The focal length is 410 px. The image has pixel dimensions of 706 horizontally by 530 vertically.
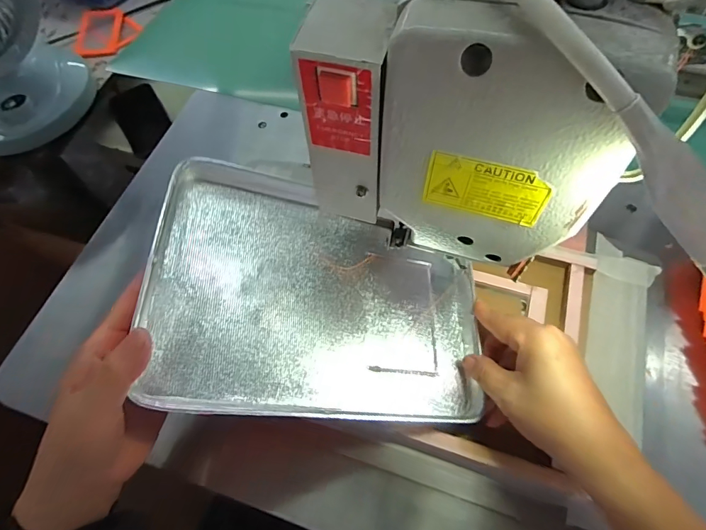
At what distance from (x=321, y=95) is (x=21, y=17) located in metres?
0.48

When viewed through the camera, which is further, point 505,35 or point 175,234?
point 175,234

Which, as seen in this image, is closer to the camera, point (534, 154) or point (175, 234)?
point (534, 154)

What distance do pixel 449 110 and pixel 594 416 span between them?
0.681 feet

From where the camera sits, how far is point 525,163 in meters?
0.19

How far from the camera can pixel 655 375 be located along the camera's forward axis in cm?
34.2

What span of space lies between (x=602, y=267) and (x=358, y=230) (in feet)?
0.77

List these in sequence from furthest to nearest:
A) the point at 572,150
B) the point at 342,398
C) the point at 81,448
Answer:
the point at 342,398, the point at 81,448, the point at 572,150

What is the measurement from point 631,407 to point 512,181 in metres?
0.25

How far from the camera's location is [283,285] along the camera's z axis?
0.32 m

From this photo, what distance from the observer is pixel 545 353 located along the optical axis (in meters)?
0.28

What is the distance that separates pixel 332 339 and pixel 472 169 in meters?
0.17

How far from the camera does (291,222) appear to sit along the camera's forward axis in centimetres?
34.9

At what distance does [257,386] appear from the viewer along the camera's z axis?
28.7 centimetres

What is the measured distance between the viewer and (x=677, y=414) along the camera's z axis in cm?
33.4

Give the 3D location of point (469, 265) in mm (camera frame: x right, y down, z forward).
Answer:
(106, 0, 376)

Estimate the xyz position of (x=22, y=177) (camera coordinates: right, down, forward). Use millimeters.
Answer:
(-667, -176, 834)

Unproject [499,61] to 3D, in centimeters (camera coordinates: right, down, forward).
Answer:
(5.8, -8.1, 16.3)

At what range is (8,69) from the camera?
19.93 inches

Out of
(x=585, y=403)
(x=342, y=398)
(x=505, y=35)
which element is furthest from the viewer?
(x=342, y=398)

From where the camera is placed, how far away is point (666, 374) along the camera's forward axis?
1.128 ft

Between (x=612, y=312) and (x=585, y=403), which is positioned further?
(x=612, y=312)

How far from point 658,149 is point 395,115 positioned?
0.10 metres
